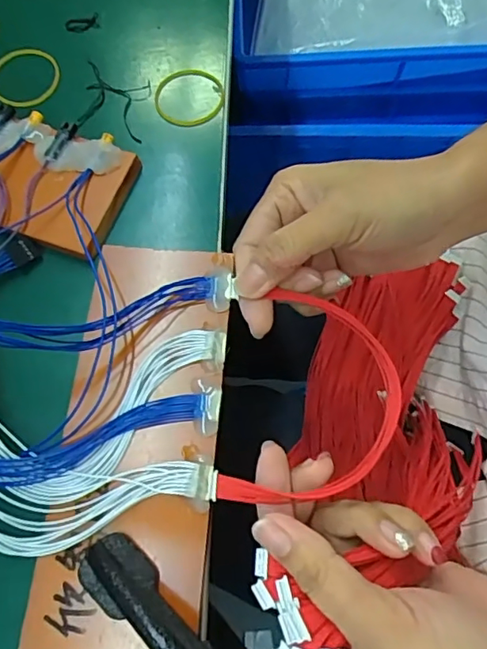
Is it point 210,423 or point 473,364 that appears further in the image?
point 473,364

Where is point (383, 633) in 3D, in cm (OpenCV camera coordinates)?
(5.3, 11.6, 21.2)

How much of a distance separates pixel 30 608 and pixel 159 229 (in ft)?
0.636

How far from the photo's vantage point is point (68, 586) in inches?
9.46

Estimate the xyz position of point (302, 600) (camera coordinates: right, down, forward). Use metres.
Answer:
(0.024, 0.114, 0.232)

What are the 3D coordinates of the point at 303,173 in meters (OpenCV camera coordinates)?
(0.033, -0.082, 0.284)

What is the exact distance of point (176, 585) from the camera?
266 mm

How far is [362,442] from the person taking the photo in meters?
0.382

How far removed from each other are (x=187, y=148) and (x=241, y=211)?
0.446m

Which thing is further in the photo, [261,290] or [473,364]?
[473,364]

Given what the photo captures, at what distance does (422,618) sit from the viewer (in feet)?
0.699

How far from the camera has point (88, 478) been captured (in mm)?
251

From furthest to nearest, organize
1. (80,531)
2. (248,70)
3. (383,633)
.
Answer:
(248,70) > (80,531) > (383,633)

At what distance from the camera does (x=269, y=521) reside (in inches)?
9.48

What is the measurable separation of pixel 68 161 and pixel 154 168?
5.0 centimetres

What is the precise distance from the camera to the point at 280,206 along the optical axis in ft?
0.934

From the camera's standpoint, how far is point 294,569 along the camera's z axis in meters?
0.234

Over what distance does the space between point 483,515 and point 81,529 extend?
26.0 centimetres

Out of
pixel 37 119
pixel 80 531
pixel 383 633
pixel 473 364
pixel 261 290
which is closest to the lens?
pixel 383 633

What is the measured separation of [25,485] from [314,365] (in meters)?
0.223

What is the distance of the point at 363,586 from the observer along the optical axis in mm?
223

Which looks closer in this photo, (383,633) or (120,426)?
(383,633)

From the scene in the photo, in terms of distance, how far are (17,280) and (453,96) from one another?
650 mm
